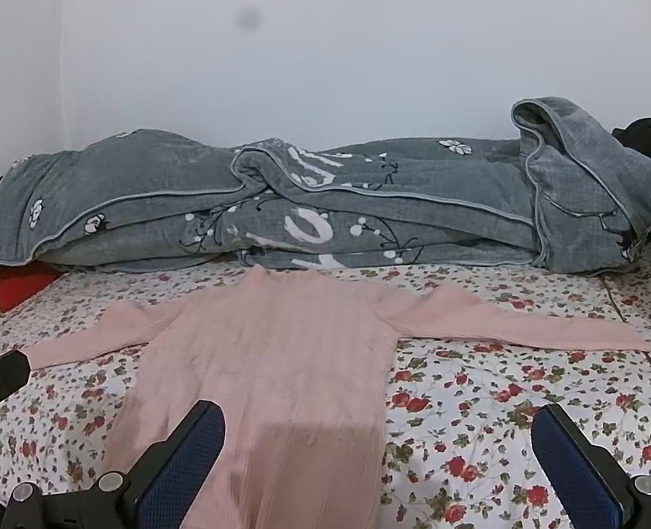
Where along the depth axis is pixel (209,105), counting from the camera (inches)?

Pixel (209,105) appears at a camera distance of 38.6 inches.

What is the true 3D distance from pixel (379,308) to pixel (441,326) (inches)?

The Euclidean distance from pixel (379,308) to pixel (441,326) measures 4.3 inches.

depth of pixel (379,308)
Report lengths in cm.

The camera is separated from pixel (379,308) by 55.1 centimetres.

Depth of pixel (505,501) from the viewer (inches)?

Pixel (505,501) appears at a camera distance of 9.3 inches.

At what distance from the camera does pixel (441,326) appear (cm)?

Pixel (441,326) sits 47.2 centimetres from the camera.

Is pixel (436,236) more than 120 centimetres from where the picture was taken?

No.

